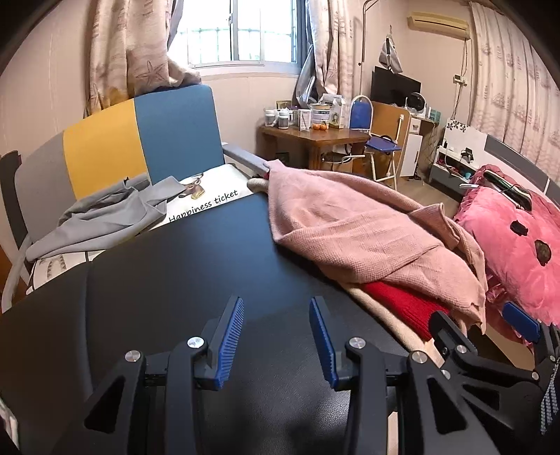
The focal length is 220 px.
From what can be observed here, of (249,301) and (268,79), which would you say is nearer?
(249,301)

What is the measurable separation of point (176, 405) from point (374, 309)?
1.003 ft

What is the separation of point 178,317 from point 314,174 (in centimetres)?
44.7

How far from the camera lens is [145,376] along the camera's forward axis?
5.6 centimetres

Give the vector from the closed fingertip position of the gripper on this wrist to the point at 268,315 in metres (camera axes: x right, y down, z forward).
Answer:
(-0.010, 0.071, 0.174)

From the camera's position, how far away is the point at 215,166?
97.4cm

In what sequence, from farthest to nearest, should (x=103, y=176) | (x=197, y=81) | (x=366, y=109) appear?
(x=366, y=109) > (x=197, y=81) > (x=103, y=176)

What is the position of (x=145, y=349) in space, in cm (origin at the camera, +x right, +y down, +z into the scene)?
(-19.4, 15.7, 25.0)

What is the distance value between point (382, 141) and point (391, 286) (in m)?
1.790

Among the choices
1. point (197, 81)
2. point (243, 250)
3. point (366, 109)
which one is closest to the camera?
point (243, 250)

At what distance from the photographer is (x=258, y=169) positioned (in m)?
0.771

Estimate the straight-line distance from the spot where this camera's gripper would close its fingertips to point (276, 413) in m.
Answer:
0.176

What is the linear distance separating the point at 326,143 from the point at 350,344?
3.642 ft

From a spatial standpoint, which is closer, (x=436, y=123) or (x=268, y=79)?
(x=268, y=79)

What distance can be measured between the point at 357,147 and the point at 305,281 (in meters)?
1.216

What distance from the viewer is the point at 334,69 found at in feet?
3.605

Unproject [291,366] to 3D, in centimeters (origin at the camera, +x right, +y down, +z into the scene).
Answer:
(2.1, 15.8, 24.3)

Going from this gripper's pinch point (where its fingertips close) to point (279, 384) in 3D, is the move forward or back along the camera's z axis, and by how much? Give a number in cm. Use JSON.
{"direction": "forward", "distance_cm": 9.5}

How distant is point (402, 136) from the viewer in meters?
1.567

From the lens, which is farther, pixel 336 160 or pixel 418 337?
pixel 336 160

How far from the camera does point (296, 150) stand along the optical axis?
4.454 ft

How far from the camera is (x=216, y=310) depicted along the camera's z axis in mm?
312

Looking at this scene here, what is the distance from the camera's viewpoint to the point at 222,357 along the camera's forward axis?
70mm

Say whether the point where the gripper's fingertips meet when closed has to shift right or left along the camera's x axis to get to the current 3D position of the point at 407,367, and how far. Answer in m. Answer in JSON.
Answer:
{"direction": "right", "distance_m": 0.049}

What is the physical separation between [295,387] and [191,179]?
84.0 cm

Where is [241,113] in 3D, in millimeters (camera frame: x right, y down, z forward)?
(-216, -832, 1176)

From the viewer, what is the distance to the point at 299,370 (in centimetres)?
23.8
